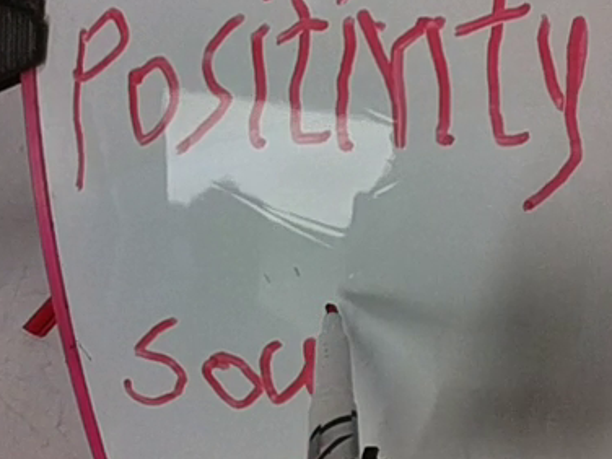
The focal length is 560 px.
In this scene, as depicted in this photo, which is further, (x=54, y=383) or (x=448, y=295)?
(x=54, y=383)

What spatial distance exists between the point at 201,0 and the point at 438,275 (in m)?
0.094

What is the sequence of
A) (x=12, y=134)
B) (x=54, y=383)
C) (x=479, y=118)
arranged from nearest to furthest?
1. (x=479, y=118)
2. (x=54, y=383)
3. (x=12, y=134)

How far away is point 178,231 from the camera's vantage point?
15.3 centimetres

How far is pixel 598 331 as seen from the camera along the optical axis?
13.3 centimetres

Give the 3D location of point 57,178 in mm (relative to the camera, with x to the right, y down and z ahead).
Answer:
(-76, -15, 159)

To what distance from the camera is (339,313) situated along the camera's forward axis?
14.7 centimetres

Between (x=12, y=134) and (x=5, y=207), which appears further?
(x=12, y=134)

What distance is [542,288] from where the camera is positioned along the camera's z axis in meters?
0.134

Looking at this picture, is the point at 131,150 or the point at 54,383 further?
the point at 54,383

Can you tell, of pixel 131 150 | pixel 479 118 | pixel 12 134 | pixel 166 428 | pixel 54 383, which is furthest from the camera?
pixel 12 134

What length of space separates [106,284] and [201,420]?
52 mm

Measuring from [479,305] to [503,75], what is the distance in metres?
0.058

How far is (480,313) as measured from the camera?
0.139 metres

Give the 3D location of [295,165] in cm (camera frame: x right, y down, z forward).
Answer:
(-0.3, -1.6, 14.1)

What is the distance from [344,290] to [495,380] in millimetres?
48

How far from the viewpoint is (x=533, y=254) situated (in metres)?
0.132

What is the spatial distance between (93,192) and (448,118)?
0.102m

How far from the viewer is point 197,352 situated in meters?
0.162

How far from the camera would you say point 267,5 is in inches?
5.19

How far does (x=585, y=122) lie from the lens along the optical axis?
0.397ft

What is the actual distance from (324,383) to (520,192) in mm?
65

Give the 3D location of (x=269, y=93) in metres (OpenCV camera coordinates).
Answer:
(-0.009, -0.034, 0.137)
